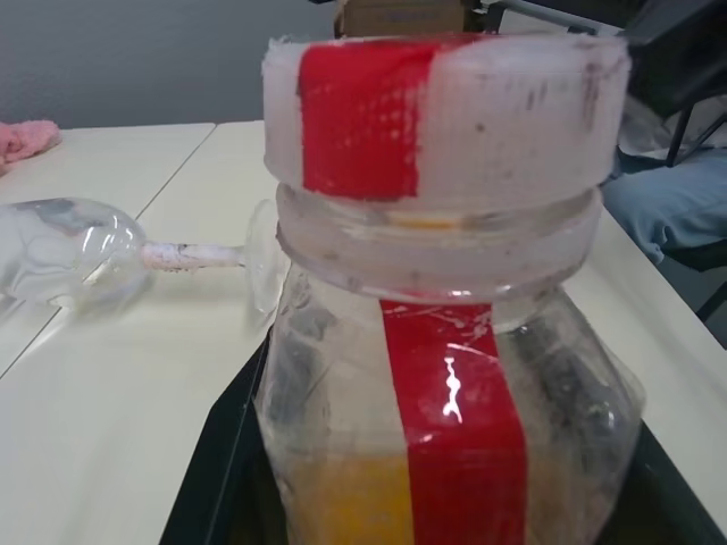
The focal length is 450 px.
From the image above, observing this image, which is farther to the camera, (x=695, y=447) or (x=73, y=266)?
(x=73, y=266)

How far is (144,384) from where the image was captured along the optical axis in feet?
0.80

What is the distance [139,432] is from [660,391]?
26.0 centimetres

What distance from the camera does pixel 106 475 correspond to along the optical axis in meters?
0.20

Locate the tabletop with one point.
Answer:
(102, 433)

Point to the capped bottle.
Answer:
(454, 341)

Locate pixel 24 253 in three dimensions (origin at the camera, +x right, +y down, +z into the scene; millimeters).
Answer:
(-213, -13, 279)

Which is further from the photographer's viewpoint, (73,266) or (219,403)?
(73,266)

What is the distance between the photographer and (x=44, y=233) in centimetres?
27.8

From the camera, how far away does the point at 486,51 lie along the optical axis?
0.06 m

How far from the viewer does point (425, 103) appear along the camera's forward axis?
0.07 meters

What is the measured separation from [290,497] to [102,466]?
190mm

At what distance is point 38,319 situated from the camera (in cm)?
29.4

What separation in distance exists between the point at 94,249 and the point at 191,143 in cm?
32.3

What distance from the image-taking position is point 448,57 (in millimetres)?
63

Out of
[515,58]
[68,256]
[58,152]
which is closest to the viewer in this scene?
[515,58]

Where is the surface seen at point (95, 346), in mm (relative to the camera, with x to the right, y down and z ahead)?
(-163, 44, 271)

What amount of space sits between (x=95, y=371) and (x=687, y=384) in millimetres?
318

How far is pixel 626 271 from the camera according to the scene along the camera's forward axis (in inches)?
11.81
